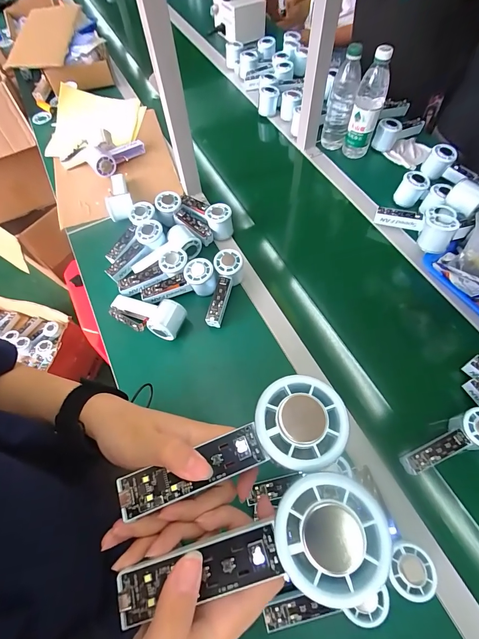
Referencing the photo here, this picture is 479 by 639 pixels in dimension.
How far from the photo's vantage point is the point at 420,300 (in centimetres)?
68.7

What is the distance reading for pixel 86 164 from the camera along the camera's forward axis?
81.6 centimetres

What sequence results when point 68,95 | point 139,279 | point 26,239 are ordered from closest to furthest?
point 139,279, point 68,95, point 26,239

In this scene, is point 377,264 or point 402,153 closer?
point 402,153

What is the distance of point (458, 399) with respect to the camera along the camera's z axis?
54.5 cm

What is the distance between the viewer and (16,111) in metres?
0.922

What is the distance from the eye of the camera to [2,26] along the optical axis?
1186mm

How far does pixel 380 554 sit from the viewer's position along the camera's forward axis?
6.13 inches

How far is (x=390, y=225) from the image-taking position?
68.6 centimetres

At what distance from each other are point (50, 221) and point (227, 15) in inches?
37.57

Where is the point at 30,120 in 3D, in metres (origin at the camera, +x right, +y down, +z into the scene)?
(-0.634, -0.603, 0.939)

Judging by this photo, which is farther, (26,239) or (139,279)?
(26,239)

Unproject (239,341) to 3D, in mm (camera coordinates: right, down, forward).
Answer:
(0, 50, 697)

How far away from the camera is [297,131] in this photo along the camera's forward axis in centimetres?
84.3

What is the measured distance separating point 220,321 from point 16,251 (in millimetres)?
1137

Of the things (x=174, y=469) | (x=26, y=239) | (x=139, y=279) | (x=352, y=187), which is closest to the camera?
(x=174, y=469)

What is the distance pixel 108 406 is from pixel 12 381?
0.352 ft

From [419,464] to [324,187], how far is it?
759mm

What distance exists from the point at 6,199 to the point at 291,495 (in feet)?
4.588

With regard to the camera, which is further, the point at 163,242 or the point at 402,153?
the point at 402,153

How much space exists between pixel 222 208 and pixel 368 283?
2.160ft

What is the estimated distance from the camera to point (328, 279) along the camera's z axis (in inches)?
47.90

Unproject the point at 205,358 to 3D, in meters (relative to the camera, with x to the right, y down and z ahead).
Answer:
(-0.079, 0.090, 0.719)
